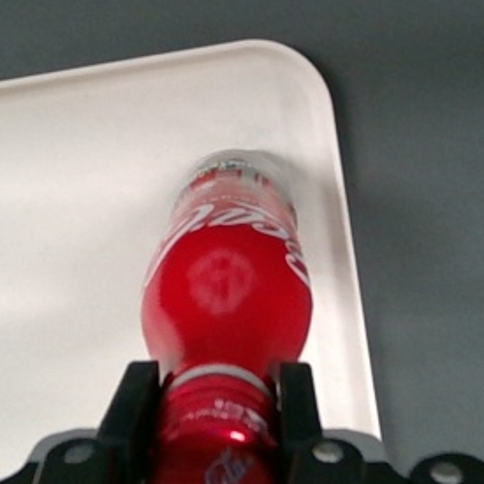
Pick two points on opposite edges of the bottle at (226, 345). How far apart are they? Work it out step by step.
True span ≈ 4.0 cm
Opposite edges: (148, 345), (301, 345)
Span in pixels = 301 - 148 = 153 px
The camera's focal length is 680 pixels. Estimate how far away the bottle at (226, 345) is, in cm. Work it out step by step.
Depth = focal length * true span / span in pixels = 680 * 4.0 / 153 = 17.8 cm
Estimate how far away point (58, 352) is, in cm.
32.0
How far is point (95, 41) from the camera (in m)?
0.308
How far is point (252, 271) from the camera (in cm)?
18.0
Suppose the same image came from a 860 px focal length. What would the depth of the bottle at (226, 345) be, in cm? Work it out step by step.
Depth = focal length * true span / span in pixels = 860 * 4.0 / 153 = 22.5 cm
